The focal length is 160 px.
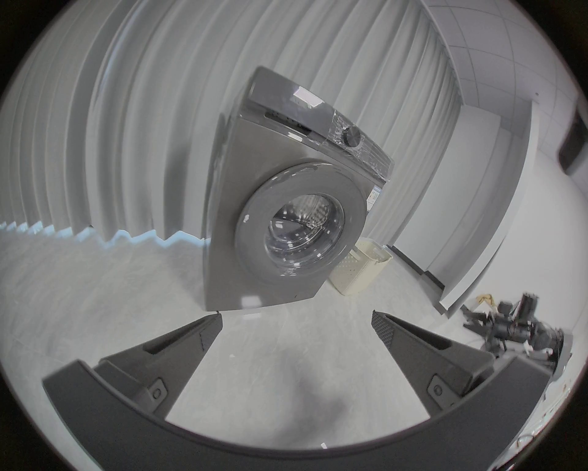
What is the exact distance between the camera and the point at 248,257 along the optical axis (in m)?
0.463

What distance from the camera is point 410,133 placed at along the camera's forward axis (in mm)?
1202

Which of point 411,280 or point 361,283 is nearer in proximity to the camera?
point 361,283

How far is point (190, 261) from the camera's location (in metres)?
0.799

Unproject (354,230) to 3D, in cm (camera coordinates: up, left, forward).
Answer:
(2.3, -26.8, 67.5)

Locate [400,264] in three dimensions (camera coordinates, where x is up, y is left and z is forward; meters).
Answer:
(-0.436, -1.607, 2.083)

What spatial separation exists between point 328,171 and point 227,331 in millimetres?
717

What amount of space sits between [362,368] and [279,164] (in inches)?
37.78

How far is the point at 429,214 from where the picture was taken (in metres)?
1.967

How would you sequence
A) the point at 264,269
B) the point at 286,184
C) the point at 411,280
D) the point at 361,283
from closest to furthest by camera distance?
the point at 286,184
the point at 264,269
the point at 361,283
the point at 411,280

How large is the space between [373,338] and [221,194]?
42.49 inches

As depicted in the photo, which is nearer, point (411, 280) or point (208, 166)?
point (208, 166)

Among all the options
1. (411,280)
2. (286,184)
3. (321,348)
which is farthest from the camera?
(411,280)

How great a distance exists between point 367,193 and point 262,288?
22.60 inches

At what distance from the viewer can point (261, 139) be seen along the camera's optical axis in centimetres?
32.2

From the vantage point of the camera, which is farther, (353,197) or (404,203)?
(404,203)

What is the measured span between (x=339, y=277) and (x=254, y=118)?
3.427ft

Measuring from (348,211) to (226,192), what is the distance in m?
0.446

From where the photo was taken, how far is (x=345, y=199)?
0.554 m

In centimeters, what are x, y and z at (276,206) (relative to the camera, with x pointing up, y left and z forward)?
(8.0, 4.8, 44.0)

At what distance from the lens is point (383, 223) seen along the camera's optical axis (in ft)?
6.255

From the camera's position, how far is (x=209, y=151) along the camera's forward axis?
688 millimetres

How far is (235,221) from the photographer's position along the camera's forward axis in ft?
1.369
